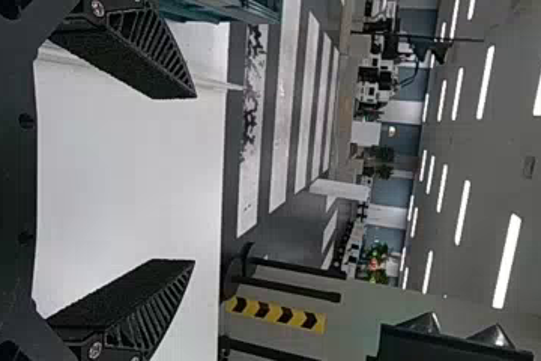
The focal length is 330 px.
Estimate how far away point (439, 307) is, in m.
2.749
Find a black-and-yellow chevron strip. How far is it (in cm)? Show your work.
Pixel: (304, 319)
Edge pixels: (227, 303), (324, 324)
Size in the image = √((324 − 227)² + (324 − 303)²) = 99 px
Real size ≈ 77.4 cm
Distance from the camera = focal length × real size / size in the image = 330 × 77.4 / 99 = 258.0 cm
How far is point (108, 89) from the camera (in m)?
0.383
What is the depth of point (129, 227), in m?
0.447
